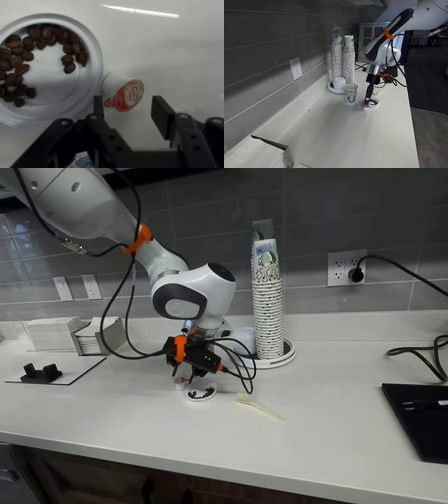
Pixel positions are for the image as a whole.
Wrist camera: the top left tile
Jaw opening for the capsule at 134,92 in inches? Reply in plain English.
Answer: 1.5 inches or so.
